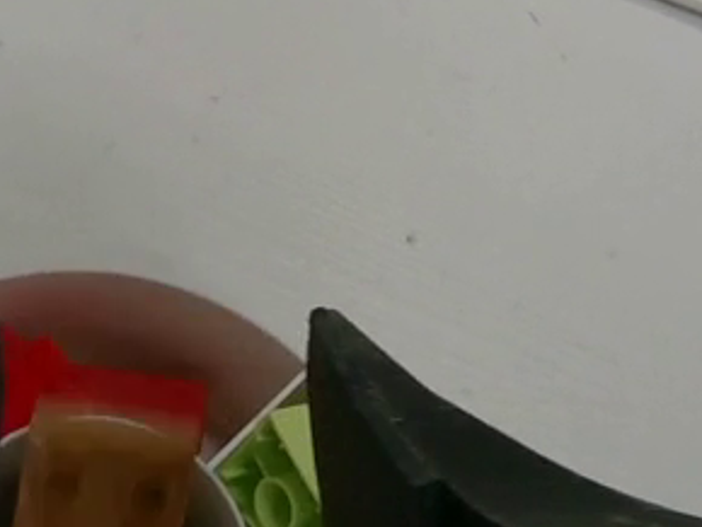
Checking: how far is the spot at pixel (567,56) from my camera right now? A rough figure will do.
About 44 cm.
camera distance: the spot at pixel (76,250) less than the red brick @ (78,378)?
No.
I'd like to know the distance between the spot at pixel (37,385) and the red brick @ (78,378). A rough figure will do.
About 1 cm.
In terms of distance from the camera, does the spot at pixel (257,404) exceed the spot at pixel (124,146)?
No.
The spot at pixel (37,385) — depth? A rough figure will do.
About 21 cm.
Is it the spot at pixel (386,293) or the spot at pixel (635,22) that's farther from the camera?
The spot at pixel (635,22).
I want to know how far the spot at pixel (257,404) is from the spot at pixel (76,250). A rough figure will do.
About 12 cm.
